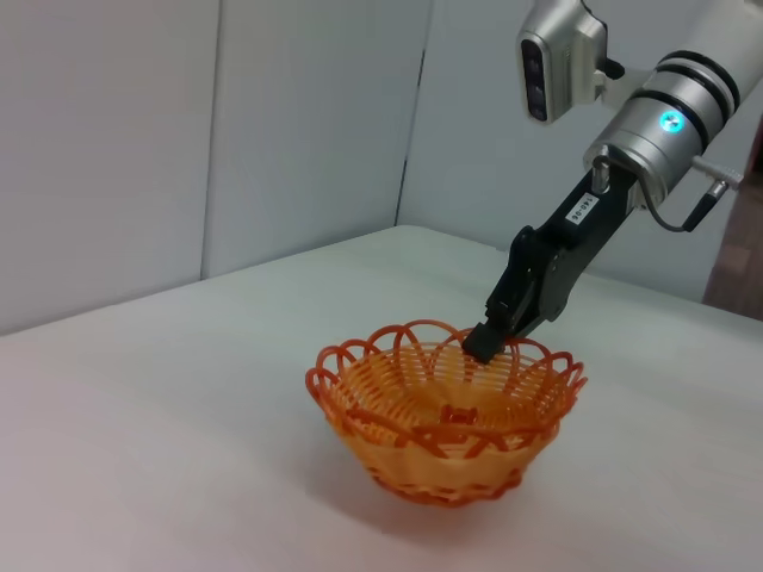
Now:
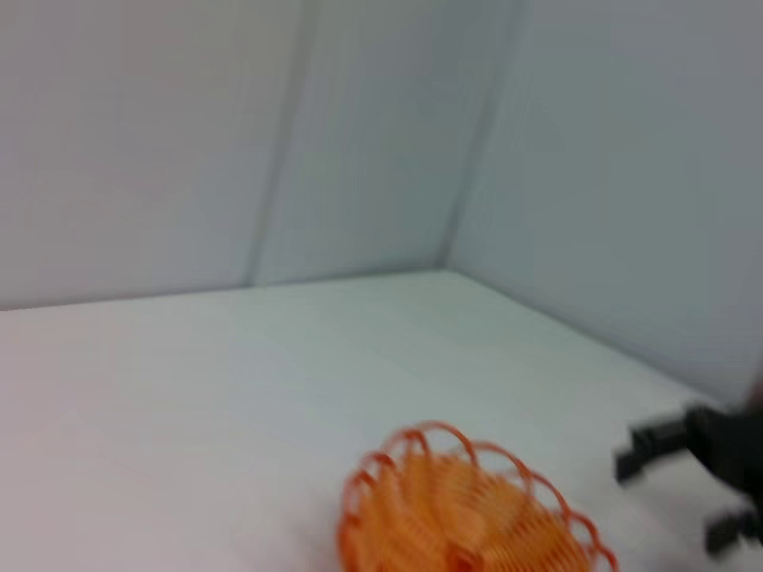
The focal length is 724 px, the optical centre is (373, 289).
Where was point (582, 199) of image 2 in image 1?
[518, 126]
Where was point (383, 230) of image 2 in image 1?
[328, 196]
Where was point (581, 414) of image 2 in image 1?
[548, 335]
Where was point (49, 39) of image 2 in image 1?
out of view
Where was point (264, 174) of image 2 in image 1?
[193, 165]
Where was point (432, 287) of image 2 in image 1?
[389, 242]
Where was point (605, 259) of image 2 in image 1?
[550, 181]
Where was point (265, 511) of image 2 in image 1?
[247, 491]
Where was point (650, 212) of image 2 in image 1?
[585, 126]
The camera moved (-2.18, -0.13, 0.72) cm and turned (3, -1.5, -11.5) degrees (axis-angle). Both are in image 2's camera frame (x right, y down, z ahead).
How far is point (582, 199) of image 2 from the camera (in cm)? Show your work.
In image 1: (518, 126)
Lens distortion: small
Without the rotation = (518, 126) rotated by (-3, 1.5, 11.5) degrees = (562, 198)
Shift in x = 562 − 582 = -20 px
Pixels from centre = 562 − 373 = 189 px
Depth = (focal length × move right − pixels from centre × move ahead) ÷ shift = (724 × (-2.18) − 189 × 0.72) ÷ (-20) = (-1578.32 − 136.08) ÷ (-20) = -1714.4 ÷ (-20) = 85.7 cm
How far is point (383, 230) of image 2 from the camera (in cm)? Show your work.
In image 1: (328, 196)
Lens distortion: small
Without the rotation = (328, 196) rotated by (-3, 1.5, 11.5) degrees = (363, 229)
Shift in x = 363 − 383 = -20 px
Pixels from centre = 363 − 373 = -10 px
Depth = (focal length × move right − pixels from centre × move ahead) ÷ shift = (724 × (-2.18) − (-10) × 0.72) ÷ (-20) = (-1578.32 − (-7.2)) ÷ (-20) = -1571.12 ÷ (-20) = 78.6 cm
